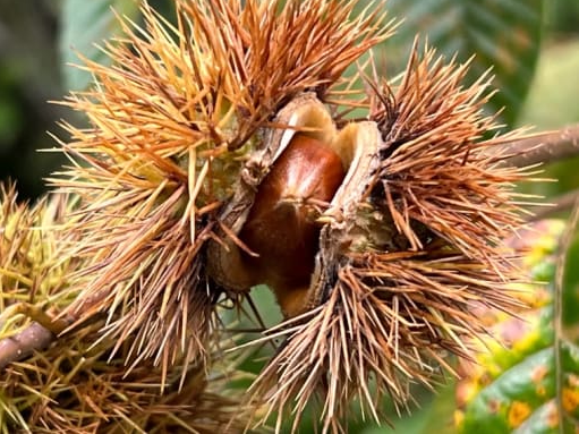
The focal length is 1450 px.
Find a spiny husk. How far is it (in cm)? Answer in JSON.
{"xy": [407, 252], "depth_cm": 20.4}
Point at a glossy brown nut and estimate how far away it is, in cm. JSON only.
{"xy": [291, 218], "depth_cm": 20.8}
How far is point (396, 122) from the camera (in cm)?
21.1
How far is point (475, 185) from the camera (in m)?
0.204
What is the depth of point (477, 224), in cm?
20.5
